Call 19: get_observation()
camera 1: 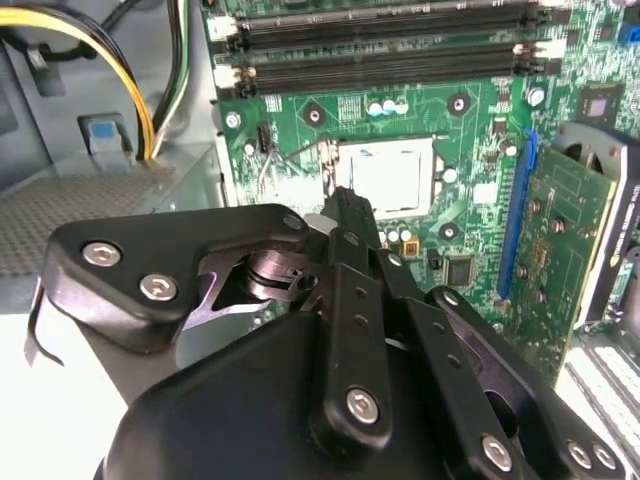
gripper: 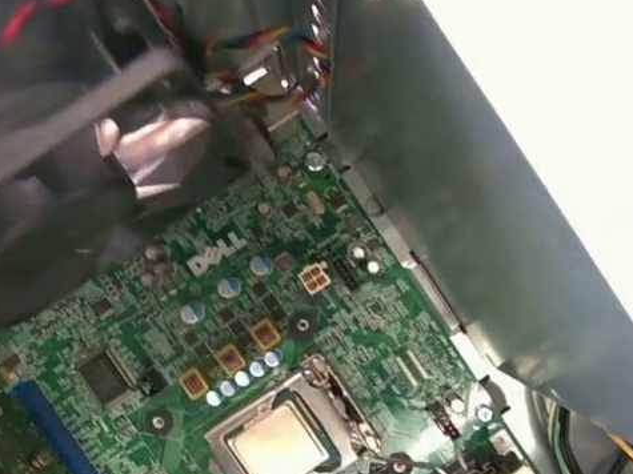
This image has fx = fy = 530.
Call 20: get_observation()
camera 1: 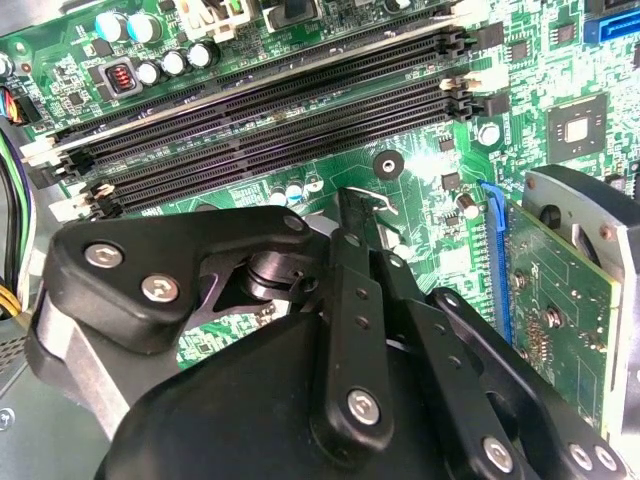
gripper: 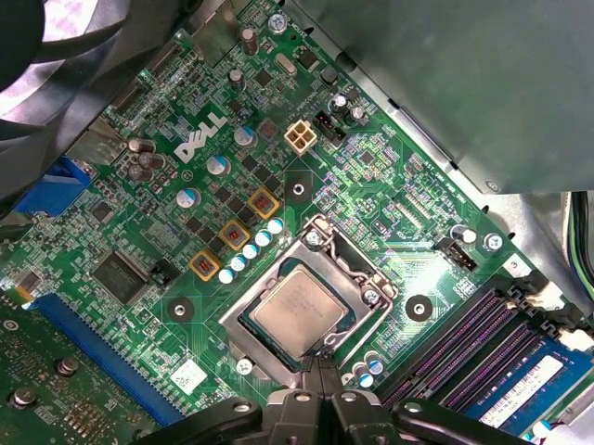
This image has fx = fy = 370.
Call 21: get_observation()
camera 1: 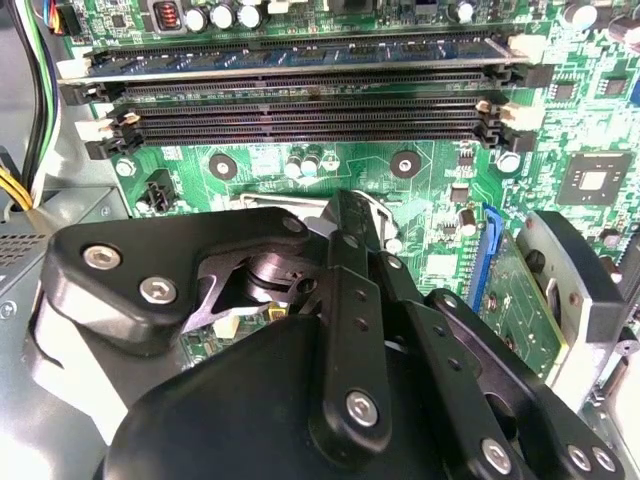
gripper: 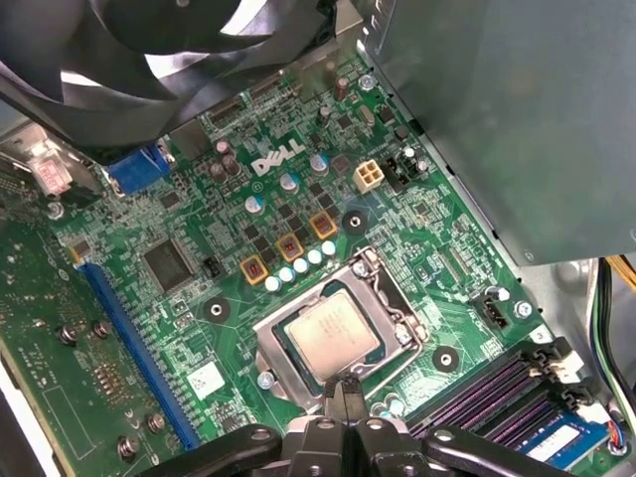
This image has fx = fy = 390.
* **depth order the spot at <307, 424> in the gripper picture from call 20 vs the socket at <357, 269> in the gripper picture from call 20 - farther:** socket at <357, 269> in the gripper picture from call 20
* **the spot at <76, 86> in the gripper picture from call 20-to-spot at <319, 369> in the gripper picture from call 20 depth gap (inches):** 1.3
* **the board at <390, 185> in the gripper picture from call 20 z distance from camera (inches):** 6.3
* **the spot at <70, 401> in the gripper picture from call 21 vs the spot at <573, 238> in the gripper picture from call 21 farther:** spot at <573, 238> in the gripper picture from call 21
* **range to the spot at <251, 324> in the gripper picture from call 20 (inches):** 6.4
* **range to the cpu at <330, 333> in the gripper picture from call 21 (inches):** 6.8
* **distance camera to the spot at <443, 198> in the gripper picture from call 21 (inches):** 7.5
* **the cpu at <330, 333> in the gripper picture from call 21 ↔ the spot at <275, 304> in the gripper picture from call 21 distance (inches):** 1.1
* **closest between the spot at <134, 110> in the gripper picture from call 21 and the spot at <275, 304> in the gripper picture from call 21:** spot at <134, 110> in the gripper picture from call 21
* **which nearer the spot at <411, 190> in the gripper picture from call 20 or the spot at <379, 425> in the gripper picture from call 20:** spot at <379, 425> in the gripper picture from call 20
